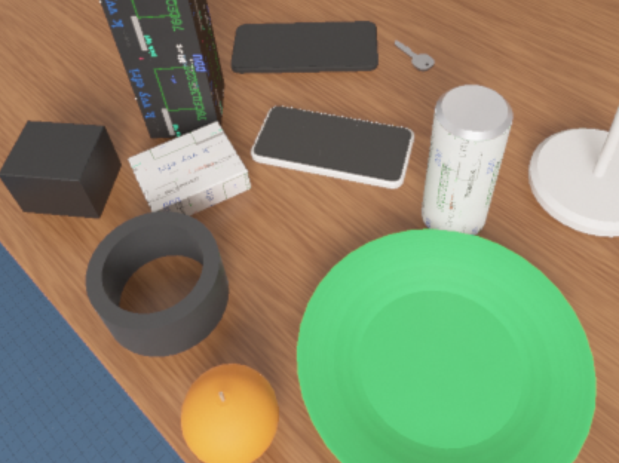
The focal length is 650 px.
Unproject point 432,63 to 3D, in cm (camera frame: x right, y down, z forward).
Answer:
(12.7, -17.4, 65.6)

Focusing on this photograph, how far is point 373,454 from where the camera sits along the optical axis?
17.50 inches

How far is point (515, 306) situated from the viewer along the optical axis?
1.641 ft

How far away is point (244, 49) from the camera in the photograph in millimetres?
677

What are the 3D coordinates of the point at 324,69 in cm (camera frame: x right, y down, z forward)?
(1.6, -16.8, 65.7)

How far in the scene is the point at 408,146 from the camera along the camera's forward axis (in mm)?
592

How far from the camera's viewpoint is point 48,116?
65.0 cm

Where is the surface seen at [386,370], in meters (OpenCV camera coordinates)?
(0.056, 0.099, 0.486)

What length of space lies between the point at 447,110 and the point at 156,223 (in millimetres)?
239

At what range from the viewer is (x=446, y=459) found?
0.449 meters

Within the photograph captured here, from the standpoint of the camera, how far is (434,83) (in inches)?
25.41

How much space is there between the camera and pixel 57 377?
1.144 meters

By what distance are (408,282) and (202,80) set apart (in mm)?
247

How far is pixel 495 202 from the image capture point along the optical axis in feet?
1.849
